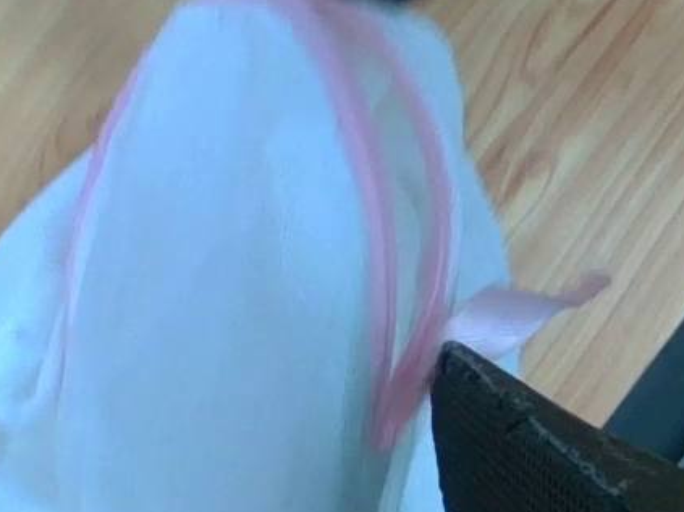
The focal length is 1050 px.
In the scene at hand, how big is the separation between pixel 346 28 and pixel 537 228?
0.143 metres

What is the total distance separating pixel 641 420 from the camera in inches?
12.06

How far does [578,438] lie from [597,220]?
0.204 m

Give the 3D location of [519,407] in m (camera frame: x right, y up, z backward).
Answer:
(0.019, -0.017, -0.120)

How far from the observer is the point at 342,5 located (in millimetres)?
180

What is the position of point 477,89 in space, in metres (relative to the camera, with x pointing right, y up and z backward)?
(0.038, 0.048, -0.312)

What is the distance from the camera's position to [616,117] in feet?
1.024

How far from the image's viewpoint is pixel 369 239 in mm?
169

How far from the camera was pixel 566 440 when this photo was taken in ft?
0.362

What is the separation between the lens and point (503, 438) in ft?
0.393

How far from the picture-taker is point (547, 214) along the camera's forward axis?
1.015 feet

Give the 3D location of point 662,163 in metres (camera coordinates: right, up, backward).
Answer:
(0.088, 0.026, -0.311)

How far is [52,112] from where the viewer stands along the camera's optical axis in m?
0.310

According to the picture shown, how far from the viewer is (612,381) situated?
0.306 meters
